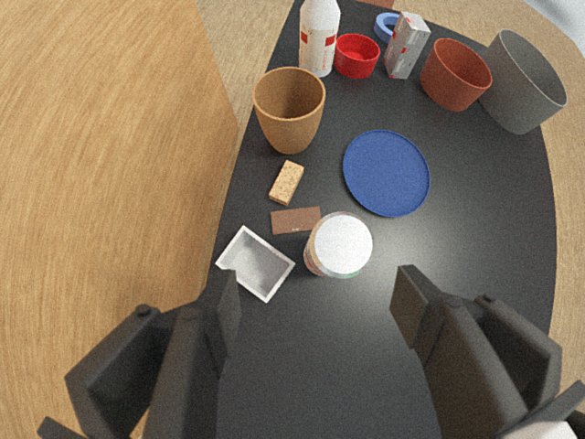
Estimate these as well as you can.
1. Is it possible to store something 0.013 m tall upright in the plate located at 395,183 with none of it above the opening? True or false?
false
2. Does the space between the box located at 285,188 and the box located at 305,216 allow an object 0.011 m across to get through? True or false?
false
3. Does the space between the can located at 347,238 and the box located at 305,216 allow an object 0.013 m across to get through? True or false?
false
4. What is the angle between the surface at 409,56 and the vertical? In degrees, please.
0
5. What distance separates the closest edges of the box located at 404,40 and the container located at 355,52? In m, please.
0.025
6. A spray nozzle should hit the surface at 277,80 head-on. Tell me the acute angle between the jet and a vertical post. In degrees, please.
89
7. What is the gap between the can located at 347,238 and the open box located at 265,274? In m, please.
0.012
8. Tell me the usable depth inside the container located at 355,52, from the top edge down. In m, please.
0.043
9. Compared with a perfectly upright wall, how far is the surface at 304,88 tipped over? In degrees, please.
2
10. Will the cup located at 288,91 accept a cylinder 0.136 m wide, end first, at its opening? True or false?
false
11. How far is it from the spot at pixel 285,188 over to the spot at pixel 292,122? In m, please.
0.093
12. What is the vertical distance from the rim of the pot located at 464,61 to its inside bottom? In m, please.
0.074
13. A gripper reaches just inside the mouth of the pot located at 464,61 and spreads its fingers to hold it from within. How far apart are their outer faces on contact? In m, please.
0.116
